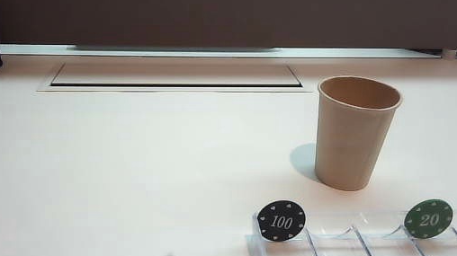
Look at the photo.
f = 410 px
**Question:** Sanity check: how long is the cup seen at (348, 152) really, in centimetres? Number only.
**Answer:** 10.9

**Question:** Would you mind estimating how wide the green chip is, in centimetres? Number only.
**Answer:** 3.7

